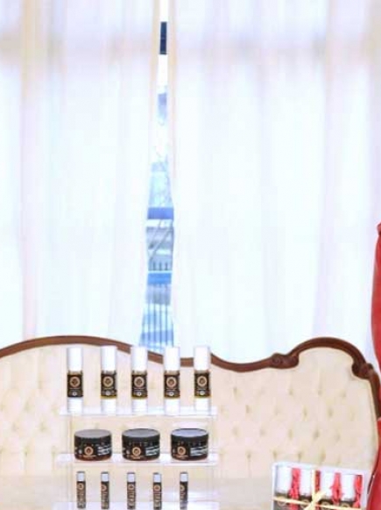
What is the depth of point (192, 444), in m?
2.342
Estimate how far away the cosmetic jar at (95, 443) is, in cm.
231.2
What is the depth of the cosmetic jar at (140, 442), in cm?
232.6
